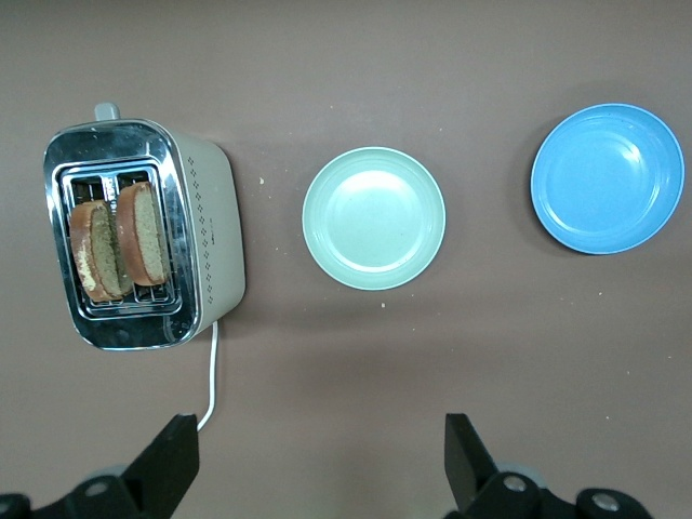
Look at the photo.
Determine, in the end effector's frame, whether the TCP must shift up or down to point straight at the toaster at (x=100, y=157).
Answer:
up
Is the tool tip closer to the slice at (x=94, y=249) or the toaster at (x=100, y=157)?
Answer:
slice
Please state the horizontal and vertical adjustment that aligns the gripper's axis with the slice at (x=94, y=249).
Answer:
left by 9.5 inches / up by 2.2 inches
